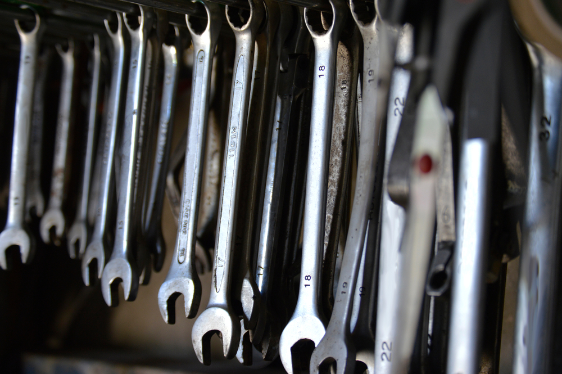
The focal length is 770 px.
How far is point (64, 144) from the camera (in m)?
0.579
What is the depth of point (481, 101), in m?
0.312
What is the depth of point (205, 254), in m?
0.525
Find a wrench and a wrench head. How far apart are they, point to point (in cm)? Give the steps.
Wrench: pixel (126, 176), depth ≈ 49.7 cm
Wrench head: pixel (213, 327), depth ≈ 43.8 cm
Difference in the image plane ≈ 10.6 cm
Depth difference = 49.7 − 43.8 = 5.9 cm
Distance = √(difference in the image plane² + depth difference²) = √(10.6² + 5.9²) = 12.1 cm
